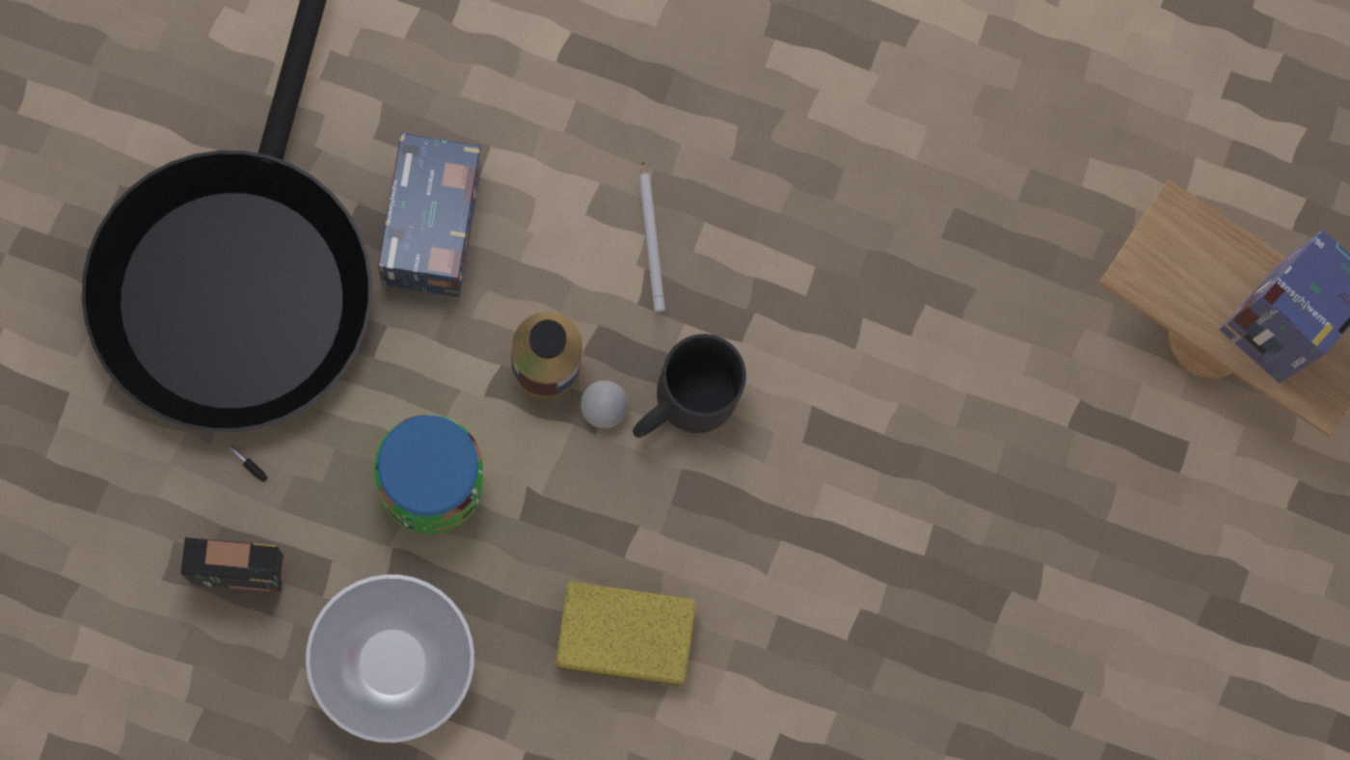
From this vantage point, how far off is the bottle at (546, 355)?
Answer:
2.23 m
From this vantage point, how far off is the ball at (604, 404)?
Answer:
2.31 m
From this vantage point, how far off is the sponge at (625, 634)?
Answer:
2.28 m
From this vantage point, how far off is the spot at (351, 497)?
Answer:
2.32 m
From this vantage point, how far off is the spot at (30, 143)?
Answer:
2.36 m
